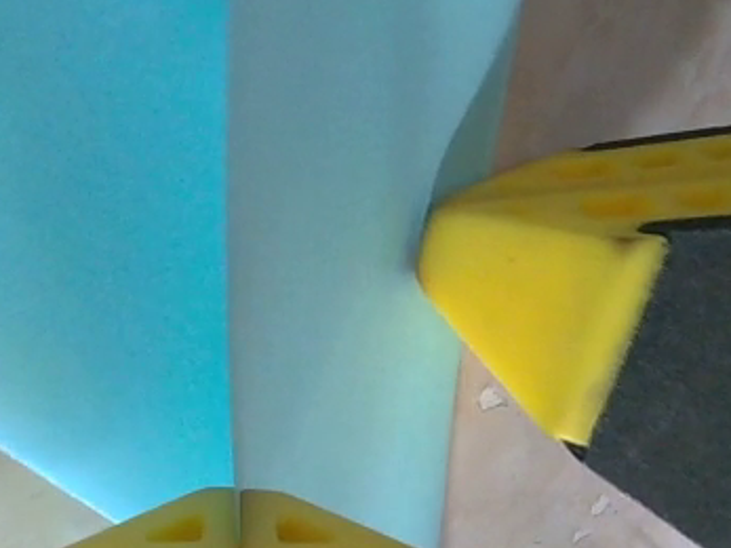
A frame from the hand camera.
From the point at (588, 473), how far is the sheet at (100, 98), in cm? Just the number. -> 18.1
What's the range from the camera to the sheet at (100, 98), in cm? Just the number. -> 9.2
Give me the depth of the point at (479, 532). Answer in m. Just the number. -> 0.196
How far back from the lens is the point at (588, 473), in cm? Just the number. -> 23.2
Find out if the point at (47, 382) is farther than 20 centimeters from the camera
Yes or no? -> no
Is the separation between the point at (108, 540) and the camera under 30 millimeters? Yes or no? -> no
